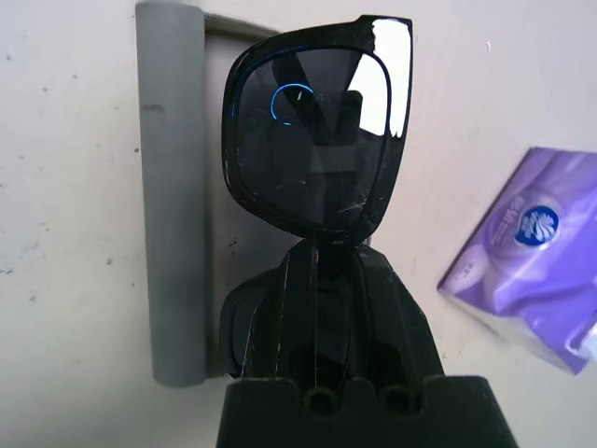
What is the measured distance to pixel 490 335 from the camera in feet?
0.99

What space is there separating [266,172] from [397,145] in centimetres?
4.0

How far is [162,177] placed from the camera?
0.437 feet

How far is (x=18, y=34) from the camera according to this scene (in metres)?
0.12

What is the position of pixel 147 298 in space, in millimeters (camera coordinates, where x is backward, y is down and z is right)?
(-166, 36, -66)

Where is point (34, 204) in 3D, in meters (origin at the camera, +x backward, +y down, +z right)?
(-0.136, -0.005, -0.097)

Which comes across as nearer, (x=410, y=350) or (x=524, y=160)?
(x=410, y=350)

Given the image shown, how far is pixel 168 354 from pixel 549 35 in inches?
11.20

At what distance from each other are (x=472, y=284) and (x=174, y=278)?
7.17 inches

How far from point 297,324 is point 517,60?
0.754ft

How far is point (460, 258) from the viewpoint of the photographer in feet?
0.81

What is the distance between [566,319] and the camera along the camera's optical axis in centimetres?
21.3

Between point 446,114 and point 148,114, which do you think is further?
point 446,114

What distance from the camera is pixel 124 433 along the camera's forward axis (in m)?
0.18

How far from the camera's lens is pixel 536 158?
24.3cm

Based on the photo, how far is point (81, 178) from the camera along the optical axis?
0.461ft

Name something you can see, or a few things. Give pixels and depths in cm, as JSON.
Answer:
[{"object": "black sunglasses", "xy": [312, 141], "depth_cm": 11.1}]

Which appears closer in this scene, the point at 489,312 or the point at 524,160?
the point at 489,312
